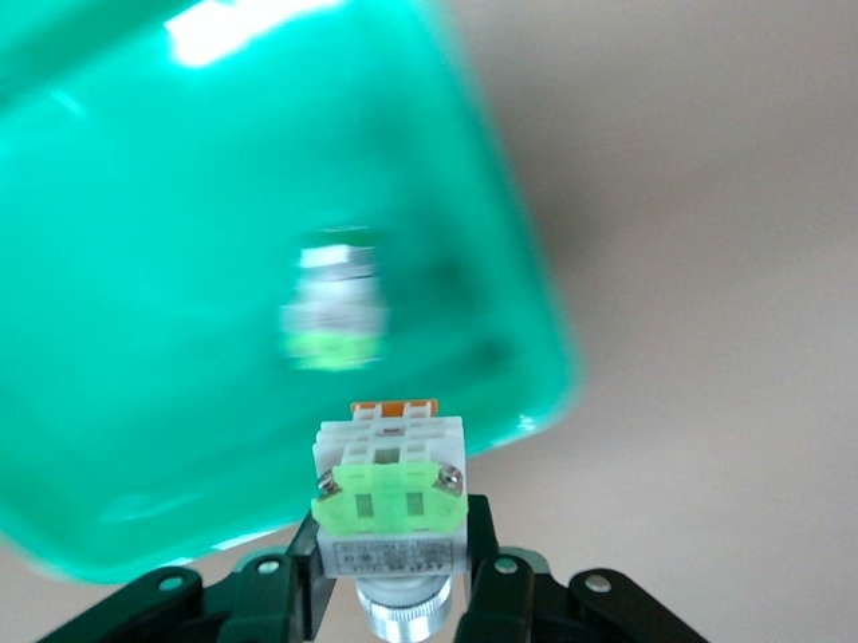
Not the length, the width: how wide is the matching green button located at <334, 315> in centimeters?
5.2
Report the depth value at the light-green square-capped button located at <389, 501>. (Unit: centimeters)
11.2
Calculate the distance from the matching green button located at <334, 315> to the green tray located at <200, 201>. (Unit: centimeters)
8.2
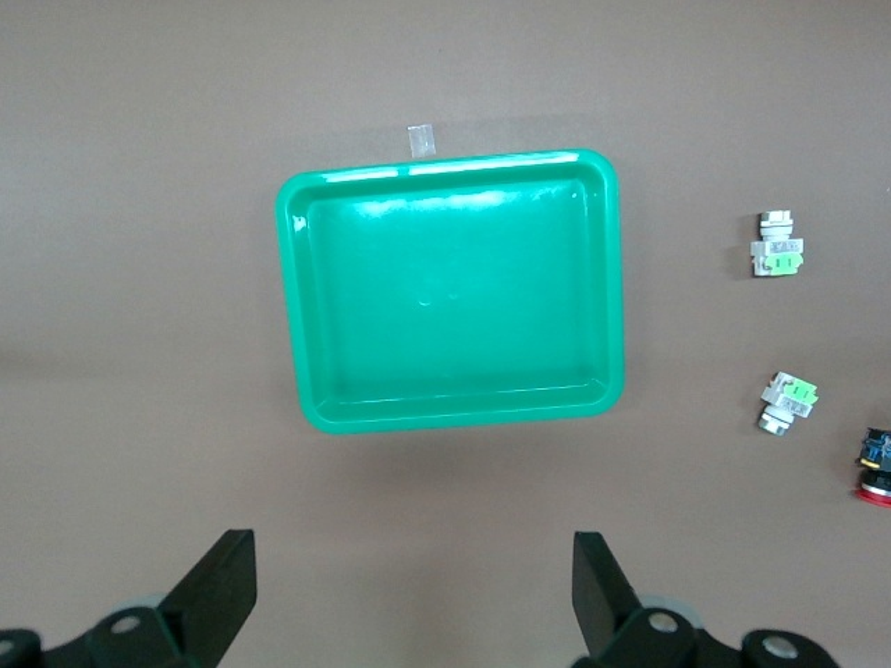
Not the length, the width: how wide is the green tray in centimeters?
33.2
Report the depth value at the green tray. (Unit: centimeters)
56.2
